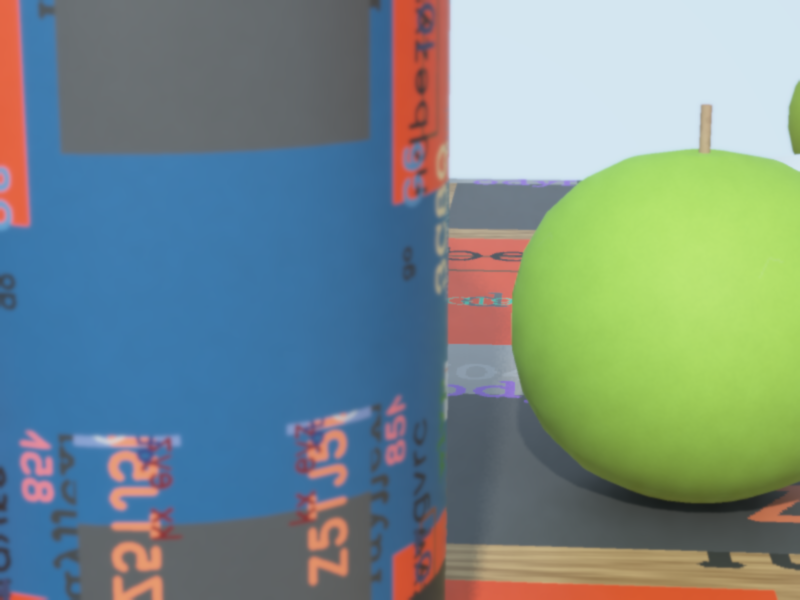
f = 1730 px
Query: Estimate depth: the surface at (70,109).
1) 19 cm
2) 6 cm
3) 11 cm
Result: 1
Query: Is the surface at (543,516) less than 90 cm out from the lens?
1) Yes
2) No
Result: 1
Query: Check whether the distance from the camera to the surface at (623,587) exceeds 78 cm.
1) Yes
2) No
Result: 2
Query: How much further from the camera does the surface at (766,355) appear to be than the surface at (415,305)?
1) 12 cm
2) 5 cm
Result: 1
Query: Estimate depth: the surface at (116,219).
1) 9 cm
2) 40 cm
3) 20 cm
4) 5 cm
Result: 3
